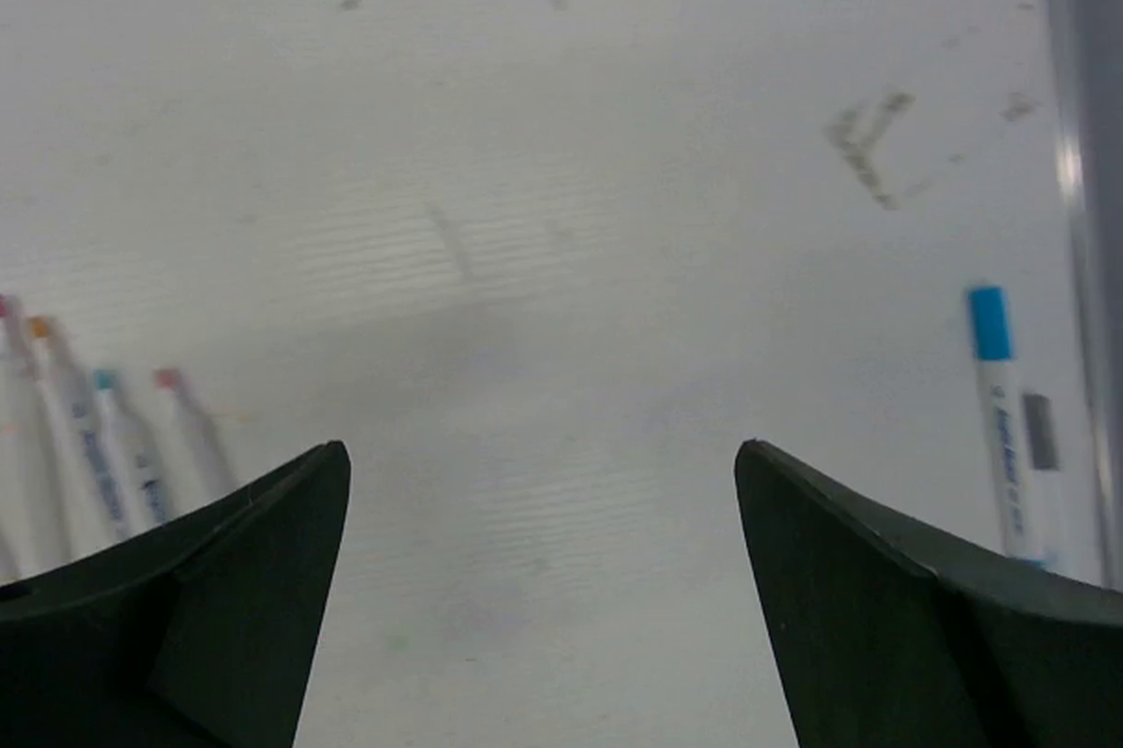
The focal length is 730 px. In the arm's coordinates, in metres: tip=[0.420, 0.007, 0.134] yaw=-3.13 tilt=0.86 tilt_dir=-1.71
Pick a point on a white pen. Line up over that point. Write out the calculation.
White pen: pixel (45, 542)
Where the gripper would land: (488, 379)
Offset right in the picture ≈ -0.148 m
Offset up in the picture ≈ -0.052 m
Picture right, in the arm's axes = (cos(yaw), sin(yaw)) = (cos(-3.13), sin(-3.13)) = (-1.000, -0.012)
Picture up, in the arm's axes = (-sin(yaw), cos(yaw)) = (0.012, -1.000)
Move = offset right × picture right + offset up × picture up = -0.148 × (-1.000, -0.012) + (-0.052) × (0.012, -1.000) = (0.147, 0.054) m
Goal = tip + move = (0.420, 0.007) + (0.147, 0.054) = (0.567, 0.061) m
Length of the move = √(0.147² + 0.054²) = 0.157 m
Lined up to begin with (within 0.02 m)? 0.157 ≥ 0.02, so no
